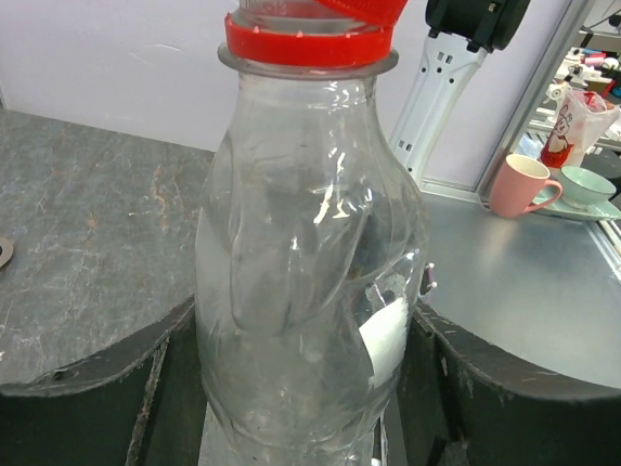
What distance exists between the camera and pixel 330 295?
8.3cm

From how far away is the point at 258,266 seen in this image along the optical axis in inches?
3.12

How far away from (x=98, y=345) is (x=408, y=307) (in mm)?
470

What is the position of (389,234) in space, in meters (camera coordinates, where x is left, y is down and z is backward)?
(-0.016, 0.000, -0.087)

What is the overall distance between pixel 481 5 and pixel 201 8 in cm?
48.7

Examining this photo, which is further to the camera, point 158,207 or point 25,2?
point 25,2

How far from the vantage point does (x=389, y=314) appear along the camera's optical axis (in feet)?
0.309

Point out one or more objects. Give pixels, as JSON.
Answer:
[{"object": "clear bottle", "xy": [302, 249]}]

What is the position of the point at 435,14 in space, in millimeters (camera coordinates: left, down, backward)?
(-132, -232, -451)

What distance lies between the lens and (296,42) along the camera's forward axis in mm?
66

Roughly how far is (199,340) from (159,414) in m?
0.028

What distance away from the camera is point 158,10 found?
731 millimetres

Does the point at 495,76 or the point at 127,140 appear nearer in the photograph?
the point at 495,76

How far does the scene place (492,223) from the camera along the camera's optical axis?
31.92 inches

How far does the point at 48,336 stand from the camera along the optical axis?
47.2cm

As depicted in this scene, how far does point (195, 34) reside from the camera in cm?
75.0

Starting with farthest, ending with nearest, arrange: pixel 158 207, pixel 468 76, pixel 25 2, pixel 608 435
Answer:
pixel 25 2, pixel 158 207, pixel 468 76, pixel 608 435

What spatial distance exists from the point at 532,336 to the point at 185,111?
723 mm
